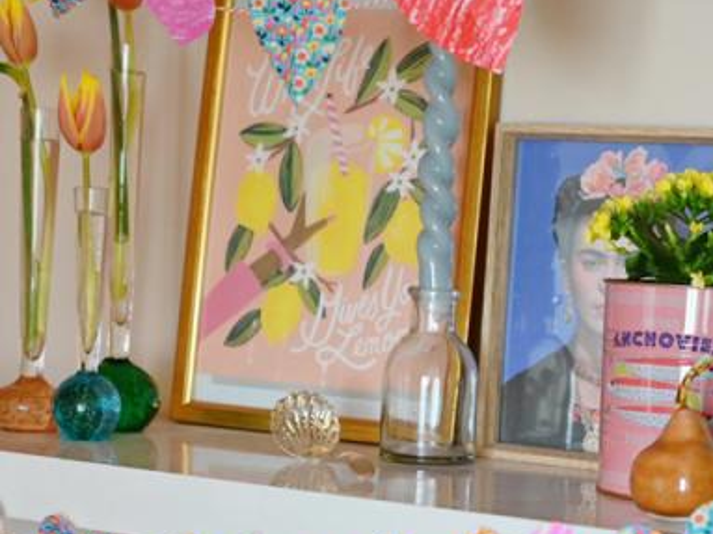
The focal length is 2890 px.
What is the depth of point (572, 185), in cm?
198.4
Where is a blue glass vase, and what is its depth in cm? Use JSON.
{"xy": [88, 386], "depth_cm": 201.2}
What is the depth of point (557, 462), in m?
1.96
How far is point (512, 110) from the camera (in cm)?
204.6
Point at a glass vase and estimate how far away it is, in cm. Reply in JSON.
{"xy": [125, 255], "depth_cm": 209.4}
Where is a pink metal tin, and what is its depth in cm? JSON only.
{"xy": [665, 360], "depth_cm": 180.9}
